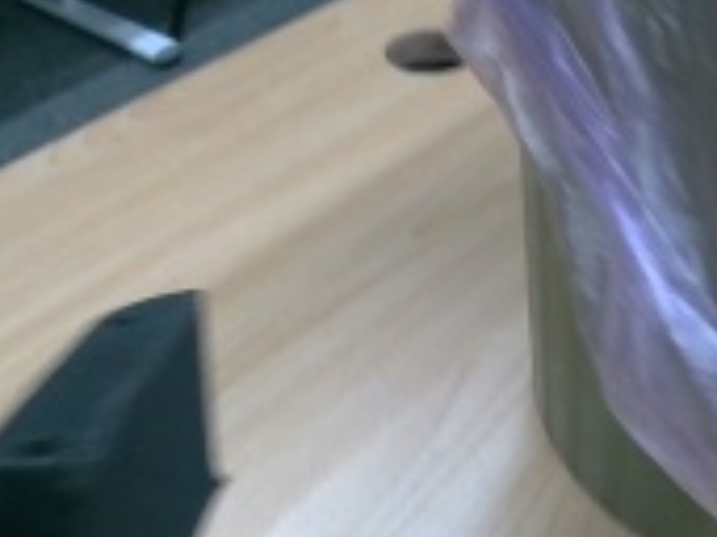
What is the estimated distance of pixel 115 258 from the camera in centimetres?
37.5

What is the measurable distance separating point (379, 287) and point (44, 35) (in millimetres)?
1893

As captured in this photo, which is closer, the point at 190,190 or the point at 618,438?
the point at 618,438

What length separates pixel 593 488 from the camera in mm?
266

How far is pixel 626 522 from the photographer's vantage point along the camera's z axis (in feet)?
0.842

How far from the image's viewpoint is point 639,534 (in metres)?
0.255

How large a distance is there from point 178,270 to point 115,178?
78mm

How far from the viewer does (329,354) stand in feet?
1.060

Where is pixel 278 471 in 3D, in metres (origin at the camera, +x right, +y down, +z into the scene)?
(-0.025, 0.064, 0.285)

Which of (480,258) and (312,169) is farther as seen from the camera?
(312,169)

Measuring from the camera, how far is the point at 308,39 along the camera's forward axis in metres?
0.511

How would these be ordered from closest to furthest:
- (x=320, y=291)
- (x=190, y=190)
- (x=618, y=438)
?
(x=618, y=438), (x=320, y=291), (x=190, y=190)

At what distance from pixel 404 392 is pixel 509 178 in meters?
0.132

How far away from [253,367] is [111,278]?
8.0cm

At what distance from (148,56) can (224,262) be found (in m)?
1.616

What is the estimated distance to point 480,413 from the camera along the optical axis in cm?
29.6

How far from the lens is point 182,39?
6.426 feet

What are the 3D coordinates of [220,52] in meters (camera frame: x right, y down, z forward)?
(-0.276, -0.433, 1.908)

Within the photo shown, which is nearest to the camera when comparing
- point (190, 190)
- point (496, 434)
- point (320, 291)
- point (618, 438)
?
point (618, 438)

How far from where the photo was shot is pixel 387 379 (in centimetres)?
31.1

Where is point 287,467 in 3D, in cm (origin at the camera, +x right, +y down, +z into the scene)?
(-2.2, 6.3, 28.6)

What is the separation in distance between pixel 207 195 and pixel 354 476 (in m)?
0.168

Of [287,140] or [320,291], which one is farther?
[287,140]
